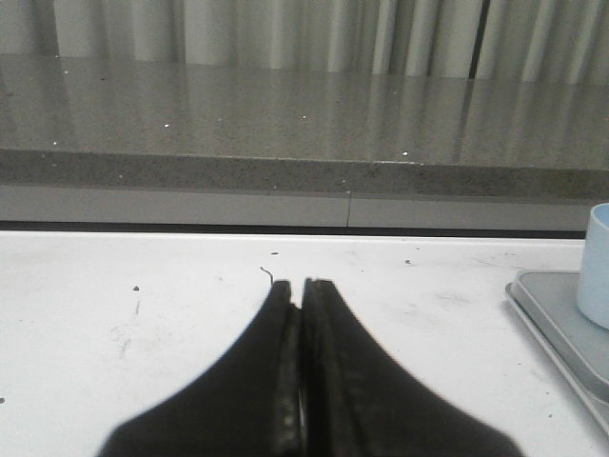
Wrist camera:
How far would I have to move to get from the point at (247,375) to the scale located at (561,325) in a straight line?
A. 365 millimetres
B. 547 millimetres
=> A.
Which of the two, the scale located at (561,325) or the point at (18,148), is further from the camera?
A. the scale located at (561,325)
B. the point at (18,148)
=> B.
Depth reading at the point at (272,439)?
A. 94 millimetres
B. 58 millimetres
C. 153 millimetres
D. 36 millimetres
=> B.
